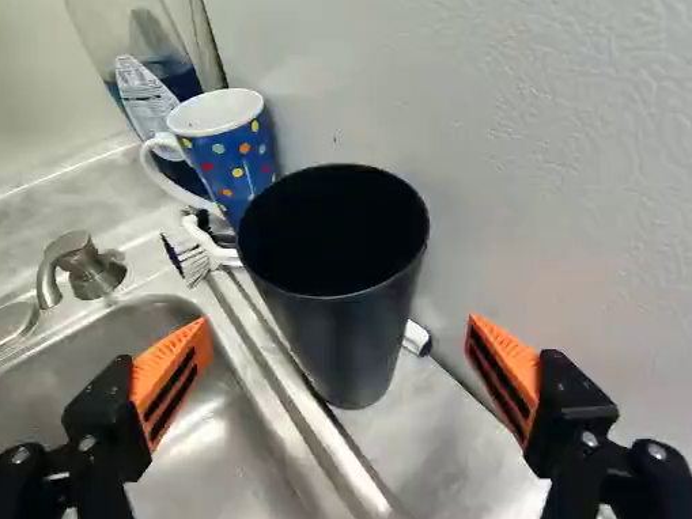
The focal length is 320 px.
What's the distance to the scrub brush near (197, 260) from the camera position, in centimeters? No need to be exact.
32 cm
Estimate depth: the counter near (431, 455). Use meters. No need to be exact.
0.23 m
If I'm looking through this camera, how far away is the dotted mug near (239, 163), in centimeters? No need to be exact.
29 cm
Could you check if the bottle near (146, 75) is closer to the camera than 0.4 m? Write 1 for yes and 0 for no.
1
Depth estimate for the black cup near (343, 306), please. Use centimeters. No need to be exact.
12 cm
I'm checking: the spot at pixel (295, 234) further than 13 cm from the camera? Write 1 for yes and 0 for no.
1
